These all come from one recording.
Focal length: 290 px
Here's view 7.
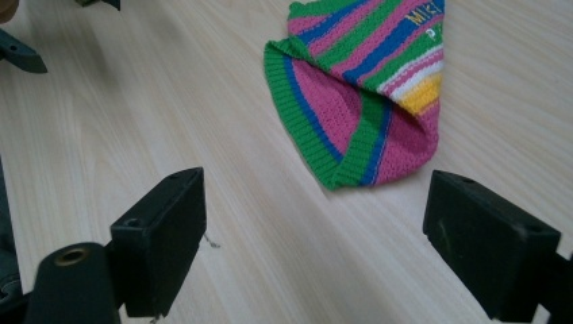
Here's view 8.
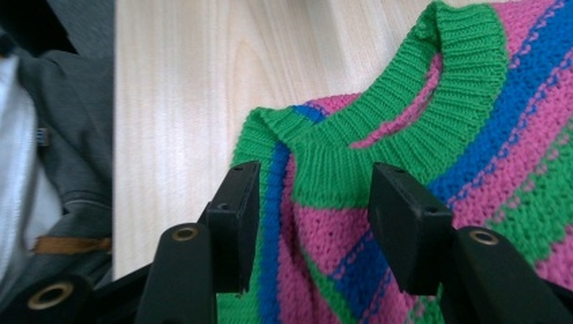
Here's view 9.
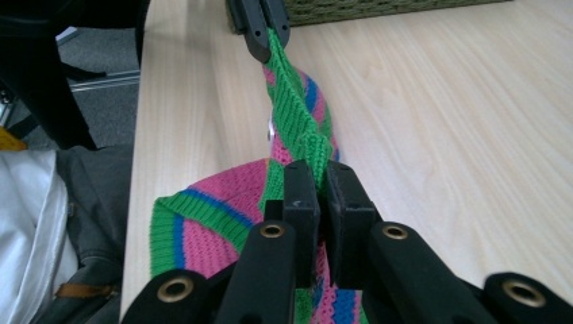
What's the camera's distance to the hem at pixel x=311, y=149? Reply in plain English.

Looks like 13.1 cm.

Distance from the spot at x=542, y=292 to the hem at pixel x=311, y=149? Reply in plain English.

They're about 9.0 cm apart.

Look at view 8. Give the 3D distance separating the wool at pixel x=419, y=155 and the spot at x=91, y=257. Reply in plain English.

Looks like 24.0 cm.

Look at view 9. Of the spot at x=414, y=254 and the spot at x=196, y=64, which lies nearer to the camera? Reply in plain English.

It's the spot at x=414, y=254.

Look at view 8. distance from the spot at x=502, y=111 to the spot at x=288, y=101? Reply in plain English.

Approximately 9.2 cm.

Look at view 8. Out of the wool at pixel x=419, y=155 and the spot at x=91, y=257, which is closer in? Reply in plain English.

It looks like the wool at pixel x=419, y=155 is nearer.

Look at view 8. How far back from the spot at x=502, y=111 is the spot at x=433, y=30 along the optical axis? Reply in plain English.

Close to 2.1 cm.

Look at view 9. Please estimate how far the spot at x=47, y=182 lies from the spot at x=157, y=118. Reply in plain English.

Roughly 15.7 cm in a straight line.

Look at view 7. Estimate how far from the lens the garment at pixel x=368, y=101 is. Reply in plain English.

22.0 cm, roughly.

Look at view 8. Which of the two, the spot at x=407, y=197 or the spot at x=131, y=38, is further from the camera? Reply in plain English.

I think the spot at x=131, y=38.

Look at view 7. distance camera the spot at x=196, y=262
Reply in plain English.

Approximately 18.5 cm.

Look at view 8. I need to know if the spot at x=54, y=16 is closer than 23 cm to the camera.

No.

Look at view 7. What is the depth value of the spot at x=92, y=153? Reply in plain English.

About 23.3 cm.

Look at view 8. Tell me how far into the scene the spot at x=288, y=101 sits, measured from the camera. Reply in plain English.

Looks like 14.7 cm.

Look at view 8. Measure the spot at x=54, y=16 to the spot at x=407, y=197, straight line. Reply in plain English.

Looks like 46.6 cm.

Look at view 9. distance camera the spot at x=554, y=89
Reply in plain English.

Looks like 29.4 cm.

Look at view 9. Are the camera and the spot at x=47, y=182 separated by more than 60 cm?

No.

